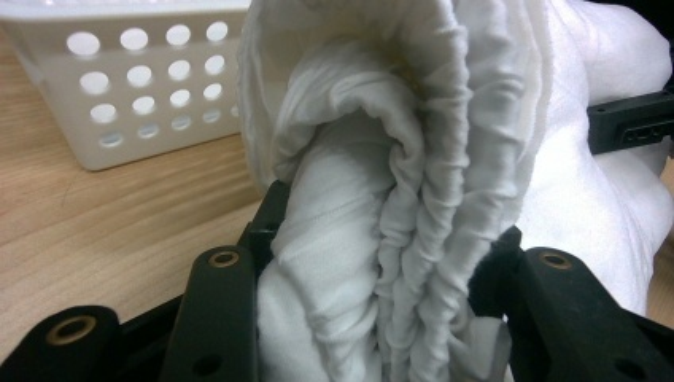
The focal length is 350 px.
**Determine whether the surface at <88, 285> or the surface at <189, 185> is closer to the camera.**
the surface at <88, 285>

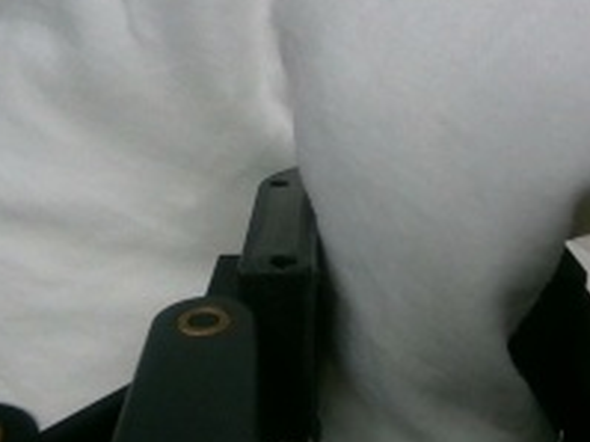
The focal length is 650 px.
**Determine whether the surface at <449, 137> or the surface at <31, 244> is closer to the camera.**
the surface at <449, 137>

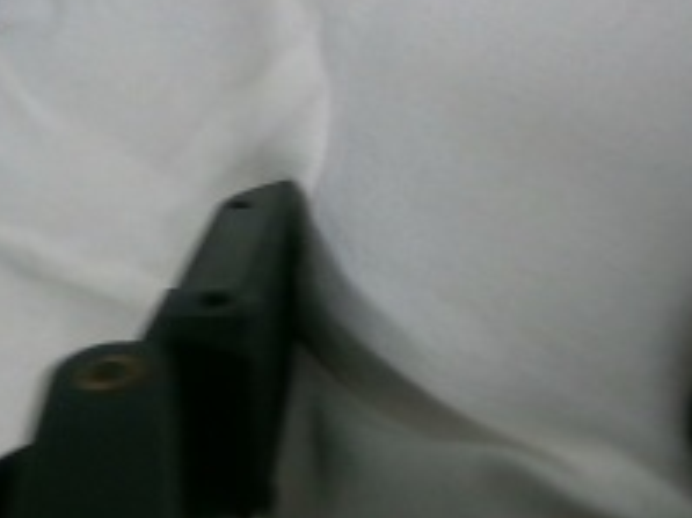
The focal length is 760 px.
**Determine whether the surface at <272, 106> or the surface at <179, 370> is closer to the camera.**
the surface at <179, 370>

